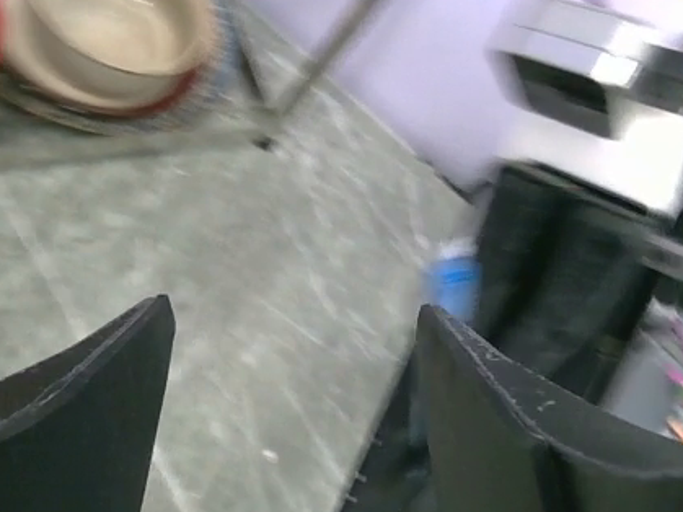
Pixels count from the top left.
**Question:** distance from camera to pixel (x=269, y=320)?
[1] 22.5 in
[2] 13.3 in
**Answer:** 1

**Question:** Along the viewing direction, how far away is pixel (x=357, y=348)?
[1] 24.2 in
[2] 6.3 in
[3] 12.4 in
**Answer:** 1

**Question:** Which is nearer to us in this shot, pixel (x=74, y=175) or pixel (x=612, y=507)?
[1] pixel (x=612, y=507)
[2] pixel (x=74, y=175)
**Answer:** 1

